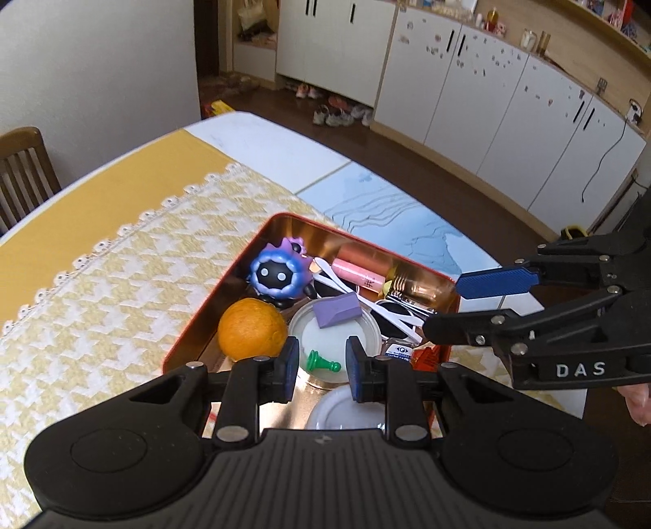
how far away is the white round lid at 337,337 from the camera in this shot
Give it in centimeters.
About 24.3cm from the camera.
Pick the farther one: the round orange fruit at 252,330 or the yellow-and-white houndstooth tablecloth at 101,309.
The farther one is the yellow-and-white houndstooth tablecloth.
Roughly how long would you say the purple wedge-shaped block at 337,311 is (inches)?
1.5in, roughly.
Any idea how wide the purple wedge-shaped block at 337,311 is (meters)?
Looks like 0.023m.
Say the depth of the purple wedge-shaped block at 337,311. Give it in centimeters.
The depth is 24.3cm.
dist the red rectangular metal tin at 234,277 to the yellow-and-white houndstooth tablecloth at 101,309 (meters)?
Roughly 0.162m in a straight line.
